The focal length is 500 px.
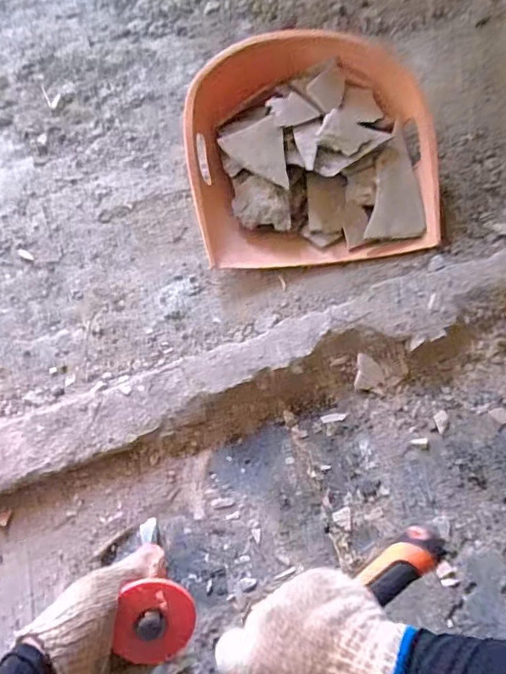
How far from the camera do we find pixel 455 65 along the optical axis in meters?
0.999

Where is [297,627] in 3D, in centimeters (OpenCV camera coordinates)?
(3.0, 19.4, 32.9)

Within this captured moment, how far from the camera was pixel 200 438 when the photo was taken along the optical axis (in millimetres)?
618

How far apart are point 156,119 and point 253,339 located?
58.8 centimetres

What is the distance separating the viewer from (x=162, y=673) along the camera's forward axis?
0.494 metres

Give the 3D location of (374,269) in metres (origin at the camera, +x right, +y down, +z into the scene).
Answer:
(0.185, -0.102, 0.759)

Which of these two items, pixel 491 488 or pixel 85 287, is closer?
pixel 491 488

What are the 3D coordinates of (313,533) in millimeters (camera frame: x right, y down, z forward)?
(69, 223, 561)

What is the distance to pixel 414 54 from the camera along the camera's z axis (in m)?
1.053

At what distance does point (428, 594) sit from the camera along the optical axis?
0.517m

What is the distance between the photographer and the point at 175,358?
2.289ft

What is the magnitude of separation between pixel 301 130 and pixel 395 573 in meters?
0.654

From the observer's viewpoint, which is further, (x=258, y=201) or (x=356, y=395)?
(x=258, y=201)

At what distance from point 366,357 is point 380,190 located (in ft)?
0.995

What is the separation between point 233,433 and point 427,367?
266 mm

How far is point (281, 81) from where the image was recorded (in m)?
0.846

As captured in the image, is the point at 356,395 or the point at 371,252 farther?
the point at 371,252

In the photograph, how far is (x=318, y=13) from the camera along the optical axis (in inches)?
46.88

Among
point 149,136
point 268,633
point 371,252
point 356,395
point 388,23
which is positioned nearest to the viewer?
point 268,633

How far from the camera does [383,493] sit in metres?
0.577

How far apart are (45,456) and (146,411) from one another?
5.16 inches

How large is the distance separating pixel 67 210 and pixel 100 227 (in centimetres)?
8.1

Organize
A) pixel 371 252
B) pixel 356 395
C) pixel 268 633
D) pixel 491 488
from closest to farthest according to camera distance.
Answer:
pixel 268 633
pixel 491 488
pixel 356 395
pixel 371 252
